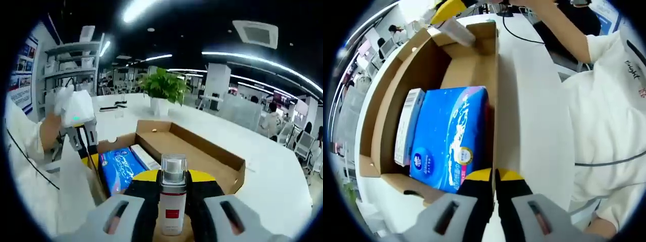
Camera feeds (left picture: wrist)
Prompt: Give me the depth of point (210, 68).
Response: Depth: 14.4 ft.

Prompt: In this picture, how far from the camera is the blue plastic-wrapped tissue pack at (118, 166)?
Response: Roughly 0.7 ft from the viewpoint.

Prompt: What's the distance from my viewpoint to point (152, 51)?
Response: Its depth is about 13.3 ft.

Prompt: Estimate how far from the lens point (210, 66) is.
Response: Point (210, 66) sits about 14.2 ft away.

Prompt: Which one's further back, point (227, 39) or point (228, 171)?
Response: Point (227, 39) is further away.

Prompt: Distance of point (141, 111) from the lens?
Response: I'd estimate 2.8 ft.

